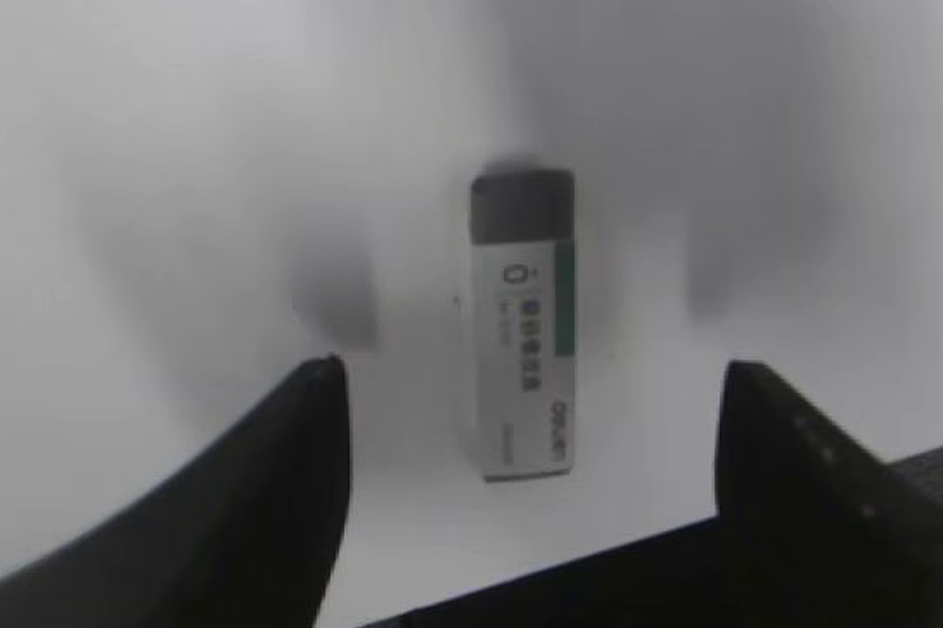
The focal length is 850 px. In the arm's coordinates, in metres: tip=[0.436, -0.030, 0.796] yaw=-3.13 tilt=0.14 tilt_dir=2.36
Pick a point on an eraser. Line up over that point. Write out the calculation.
Eraser: at (523, 320)
Where the gripper would land: (521, 371)
Offset right in the picture ≈ 0.000 m
Offset up in the picture ≈ 0.010 m
Picture right, in the arm's axes = (cos(yaw), sin(yaw)) = (cos(-3.13), sin(-3.13)) = (-1.000, -0.012)
Picture up, in the arm's axes = (-sin(yaw), cos(yaw)) = (0.012, -1.000)
Move = offset right × picture right + offset up × picture up = 0.000 × (-1.000, -0.012) + 0.010 × (0.012, -1.000) = (0.000, -0.010) m
New position = tip + move = (0.436, -0.030) + (0.000, -0.010) = (0.436, -0.040) m
Length of the move = √(0.000² + (-0.010)²) = 0.010 m
Lined up already (within 0.02 m)? 0.010 < 0.02, so yes
